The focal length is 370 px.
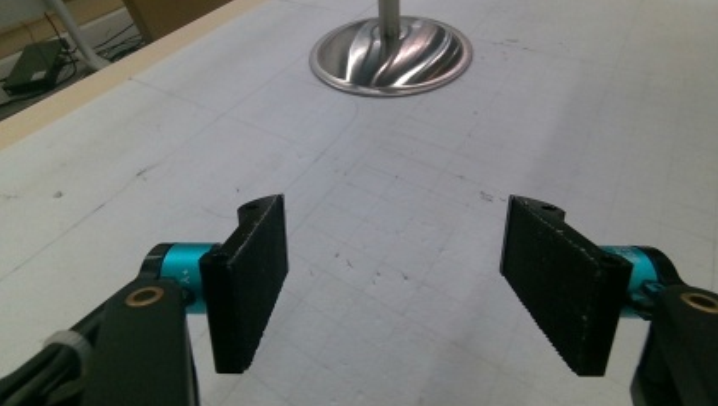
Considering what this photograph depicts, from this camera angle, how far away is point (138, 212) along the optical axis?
236mm

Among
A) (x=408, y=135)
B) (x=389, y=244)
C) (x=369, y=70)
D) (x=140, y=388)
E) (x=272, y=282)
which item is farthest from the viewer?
(x=369, y=70)

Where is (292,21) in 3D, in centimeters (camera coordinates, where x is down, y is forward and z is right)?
(-20.0, 40.6, -7.3)

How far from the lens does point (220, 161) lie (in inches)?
10.34

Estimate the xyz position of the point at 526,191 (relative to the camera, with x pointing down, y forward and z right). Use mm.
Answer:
(-7, 224, 101)

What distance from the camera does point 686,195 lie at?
214 millimetres

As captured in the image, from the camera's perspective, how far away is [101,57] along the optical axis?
68.29 inches

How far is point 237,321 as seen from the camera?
0.243 feet

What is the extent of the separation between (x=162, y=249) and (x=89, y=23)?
2.531m

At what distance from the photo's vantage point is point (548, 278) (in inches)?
3.34

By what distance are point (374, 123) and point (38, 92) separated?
1903 millimetres

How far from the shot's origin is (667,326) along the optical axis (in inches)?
2.36

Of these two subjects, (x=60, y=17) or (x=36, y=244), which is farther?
(x=60, y=17)

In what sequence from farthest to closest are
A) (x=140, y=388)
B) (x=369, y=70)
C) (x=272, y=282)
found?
1. (x=369, y=70)
2. (x=272, y=282)
3. (x=140, y=388)

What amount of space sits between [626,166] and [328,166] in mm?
191

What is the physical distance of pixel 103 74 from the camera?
1.206 ft

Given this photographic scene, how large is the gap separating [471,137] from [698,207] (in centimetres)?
13.4

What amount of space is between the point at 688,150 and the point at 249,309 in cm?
28.9

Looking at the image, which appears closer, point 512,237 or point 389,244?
point 512,237

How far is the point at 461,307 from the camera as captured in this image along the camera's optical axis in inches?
7.05

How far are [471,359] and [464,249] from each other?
0.190 ft

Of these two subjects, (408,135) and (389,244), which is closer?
(389,244)

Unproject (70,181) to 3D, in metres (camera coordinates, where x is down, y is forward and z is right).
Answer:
(-0.015, 0.260, -0.204)
